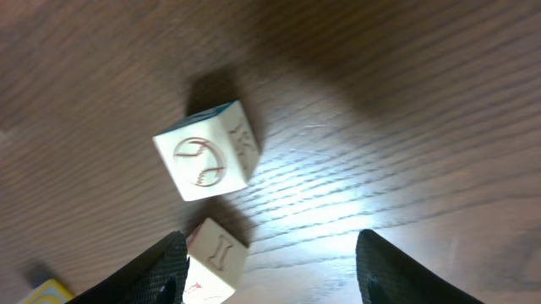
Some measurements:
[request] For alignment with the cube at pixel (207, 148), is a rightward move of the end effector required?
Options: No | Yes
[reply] No
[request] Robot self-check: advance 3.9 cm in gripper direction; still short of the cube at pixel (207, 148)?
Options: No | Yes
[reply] No
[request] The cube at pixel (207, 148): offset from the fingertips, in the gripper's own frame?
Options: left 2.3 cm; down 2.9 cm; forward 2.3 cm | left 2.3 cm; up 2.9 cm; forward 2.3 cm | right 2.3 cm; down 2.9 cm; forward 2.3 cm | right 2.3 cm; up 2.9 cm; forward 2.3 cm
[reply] left 2.3 cm; up 2.9 cm; forward 2.3 cm
